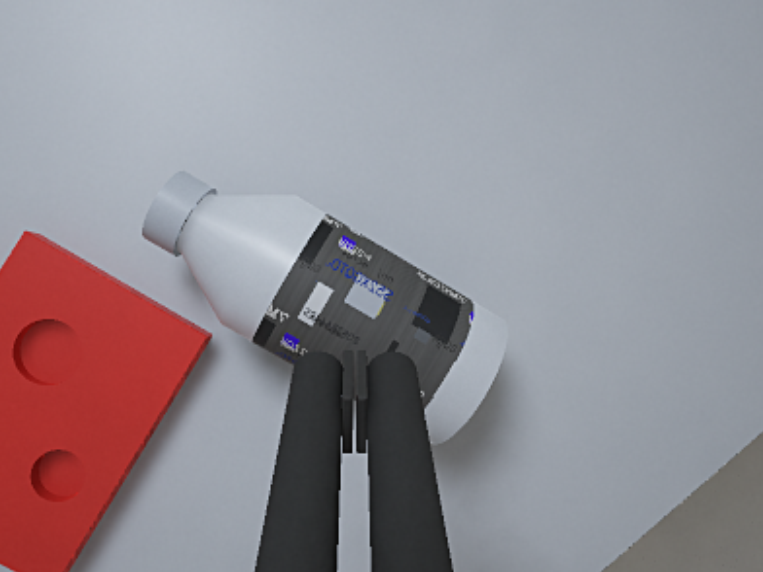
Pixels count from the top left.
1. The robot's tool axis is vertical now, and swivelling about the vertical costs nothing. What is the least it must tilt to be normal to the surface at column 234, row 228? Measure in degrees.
33°.
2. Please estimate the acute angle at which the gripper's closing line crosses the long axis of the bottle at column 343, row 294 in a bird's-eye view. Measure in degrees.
30°.
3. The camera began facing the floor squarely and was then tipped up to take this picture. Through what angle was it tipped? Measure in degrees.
8°.
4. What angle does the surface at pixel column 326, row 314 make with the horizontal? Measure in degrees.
10°.
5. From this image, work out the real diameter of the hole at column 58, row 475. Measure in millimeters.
21 mm.
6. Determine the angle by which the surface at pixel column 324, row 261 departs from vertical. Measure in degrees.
69°.
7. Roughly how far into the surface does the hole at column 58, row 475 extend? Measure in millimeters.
7 mm.
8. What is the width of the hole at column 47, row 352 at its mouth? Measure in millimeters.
27 mm.
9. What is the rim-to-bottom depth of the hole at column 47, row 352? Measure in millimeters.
6 mm.
